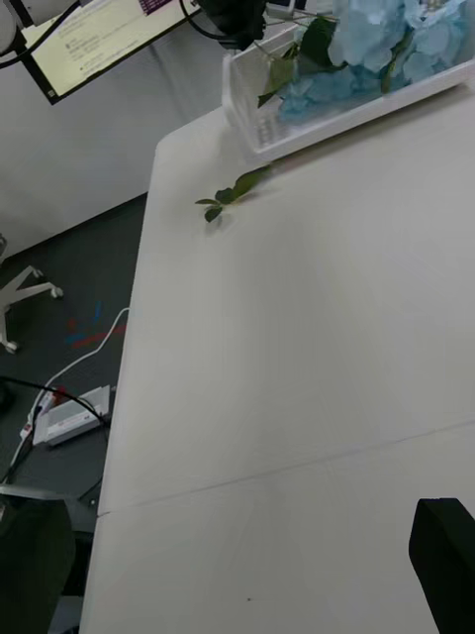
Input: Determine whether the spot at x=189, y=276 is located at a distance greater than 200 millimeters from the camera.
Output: Yes
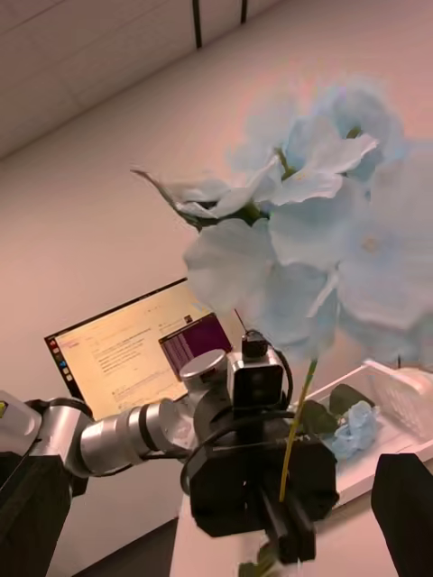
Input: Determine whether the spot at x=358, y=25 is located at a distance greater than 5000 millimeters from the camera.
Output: No
